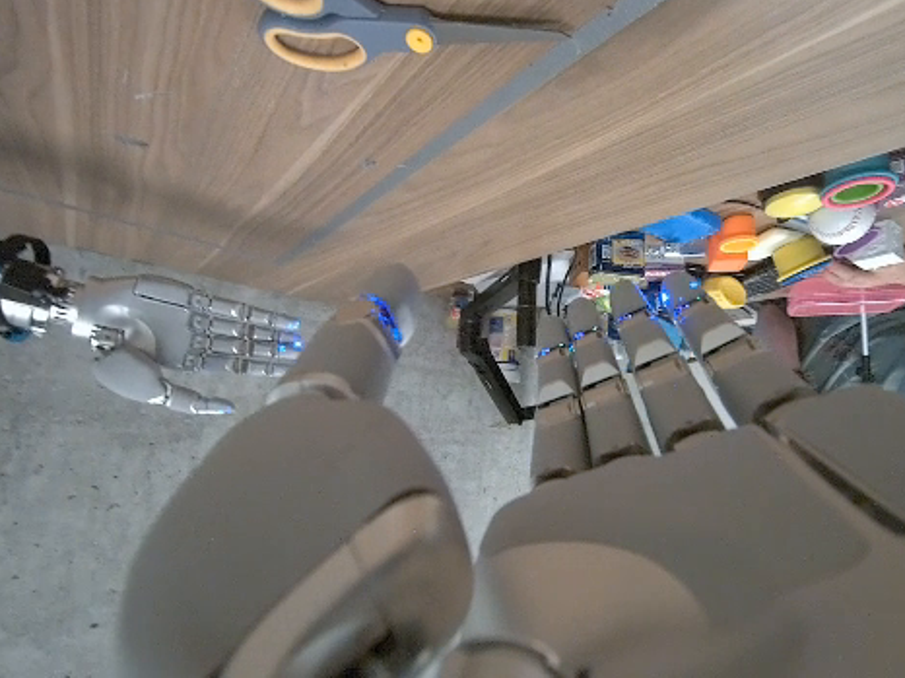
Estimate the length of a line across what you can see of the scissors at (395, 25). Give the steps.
Physical size ≈ 17.2 cm
Edge pixels: (259, 25), (533, 25)
Apparent size = 533 - 259 = 274 px
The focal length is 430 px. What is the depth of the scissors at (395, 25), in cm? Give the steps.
Distance = focal length · physical size / apparent size = 430 · 17.2 / 274 = 27.0 cm
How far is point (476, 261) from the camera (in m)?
0.688
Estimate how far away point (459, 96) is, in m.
0.335
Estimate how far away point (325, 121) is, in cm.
37.4
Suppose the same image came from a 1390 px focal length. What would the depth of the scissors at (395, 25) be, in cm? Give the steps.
Distance = focal length · physical size / apparent size = 1390 · 17.2 / 274 = 87.3 cm
